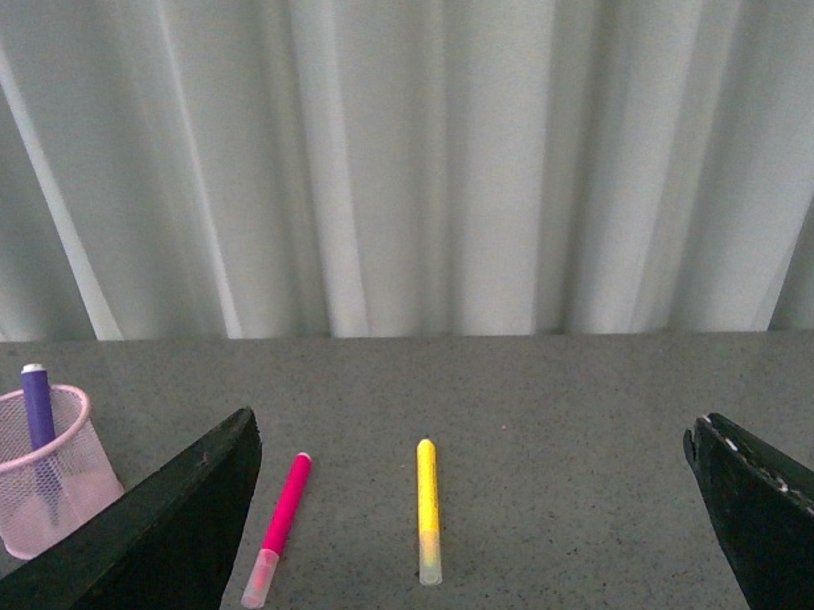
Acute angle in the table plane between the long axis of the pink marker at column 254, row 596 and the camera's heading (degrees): 8 degrees
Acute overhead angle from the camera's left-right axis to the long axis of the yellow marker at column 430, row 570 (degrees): 90 degrees
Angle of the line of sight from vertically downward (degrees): 61 degrees
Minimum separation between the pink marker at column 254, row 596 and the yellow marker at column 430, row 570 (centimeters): 8.9 centimetres
